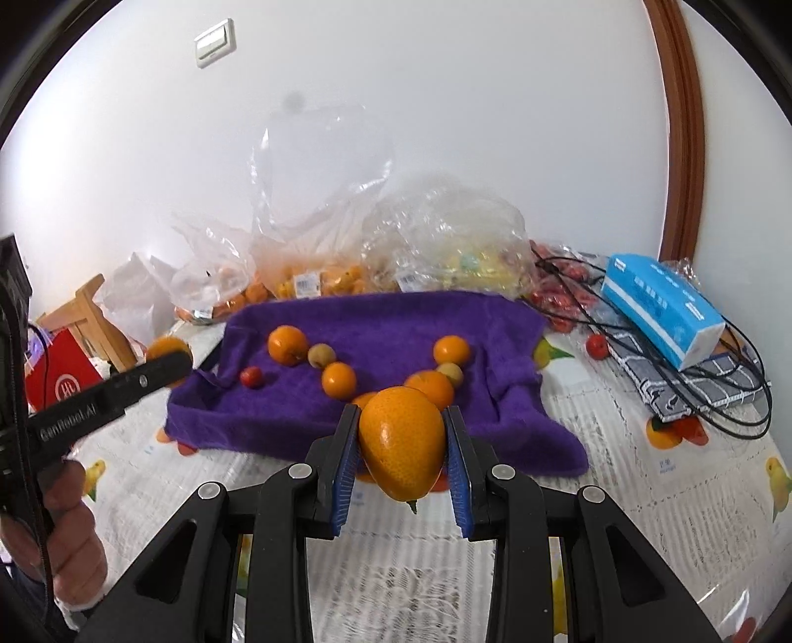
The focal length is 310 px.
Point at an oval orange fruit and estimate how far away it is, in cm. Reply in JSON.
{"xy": [400, 427], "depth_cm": 9.8}
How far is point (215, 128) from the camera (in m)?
0.385
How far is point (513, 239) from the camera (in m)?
0.292
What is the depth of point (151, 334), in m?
0.501
